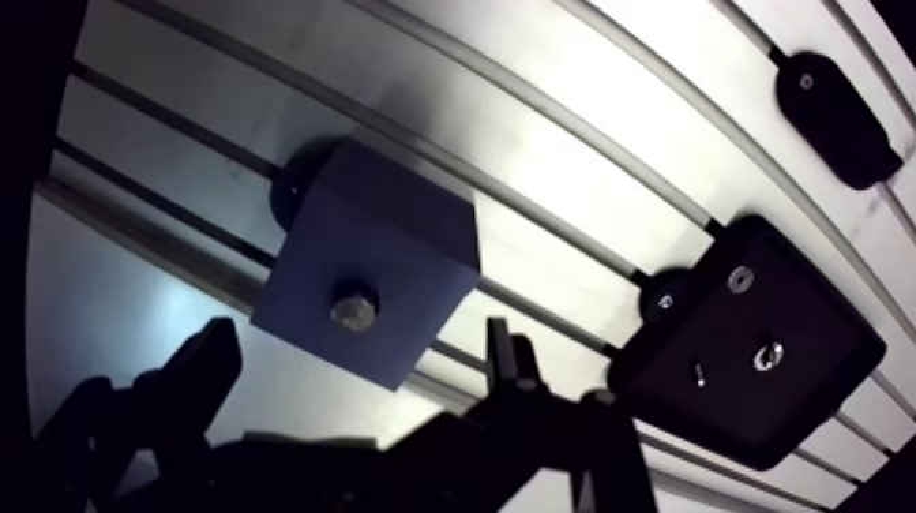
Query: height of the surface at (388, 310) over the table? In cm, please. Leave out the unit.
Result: 7.0
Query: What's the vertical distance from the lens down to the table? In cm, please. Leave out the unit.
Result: 24.9
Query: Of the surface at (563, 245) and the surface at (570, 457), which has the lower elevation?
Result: surface at (563, 245)
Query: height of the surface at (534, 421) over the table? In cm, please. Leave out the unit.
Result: 16.6
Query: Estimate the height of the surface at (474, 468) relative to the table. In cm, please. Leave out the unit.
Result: 18.4
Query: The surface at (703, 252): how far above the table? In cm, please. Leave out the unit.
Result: 0.0
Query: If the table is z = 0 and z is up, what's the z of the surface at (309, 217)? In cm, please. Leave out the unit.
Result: 7.0
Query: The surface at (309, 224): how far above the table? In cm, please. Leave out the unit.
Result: 7.0
